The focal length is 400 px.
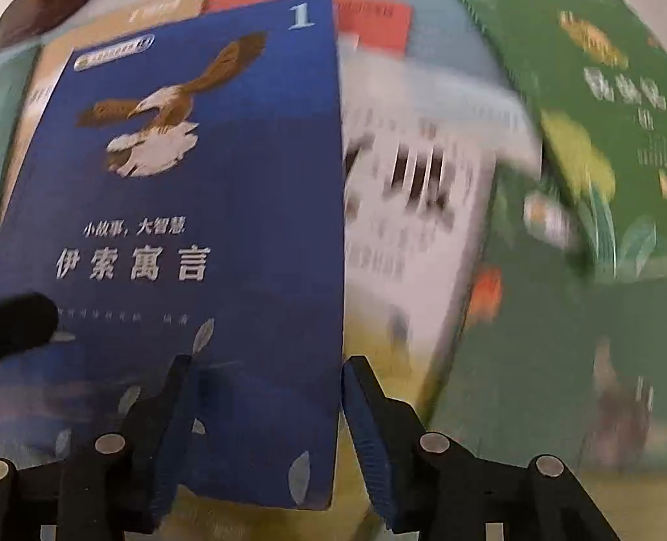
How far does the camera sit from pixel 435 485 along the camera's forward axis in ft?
0.221

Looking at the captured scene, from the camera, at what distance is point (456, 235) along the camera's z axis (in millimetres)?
137

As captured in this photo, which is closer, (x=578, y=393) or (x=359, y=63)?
(x=578, y=393)

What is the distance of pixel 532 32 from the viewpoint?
0.172m

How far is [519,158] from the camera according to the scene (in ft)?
0.479

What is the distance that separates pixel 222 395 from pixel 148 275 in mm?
48

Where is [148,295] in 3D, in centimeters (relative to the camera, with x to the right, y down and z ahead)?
(-6.1, 0.9, 12.2)

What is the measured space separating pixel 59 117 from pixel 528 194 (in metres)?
0.221

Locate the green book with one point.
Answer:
(616, 99)

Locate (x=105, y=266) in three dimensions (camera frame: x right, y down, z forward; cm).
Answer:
(-8.2, -0.1, 12.7)

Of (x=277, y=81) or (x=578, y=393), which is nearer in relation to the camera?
(x=578, y=393)

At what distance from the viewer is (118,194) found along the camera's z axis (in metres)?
0.136

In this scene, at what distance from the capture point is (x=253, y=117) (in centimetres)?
14.1

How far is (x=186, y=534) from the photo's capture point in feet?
0.364

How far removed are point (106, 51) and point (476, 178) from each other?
200mm

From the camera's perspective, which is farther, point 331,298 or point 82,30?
point 82,30

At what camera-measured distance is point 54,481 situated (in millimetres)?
57

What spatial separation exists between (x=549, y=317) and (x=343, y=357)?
75 mm
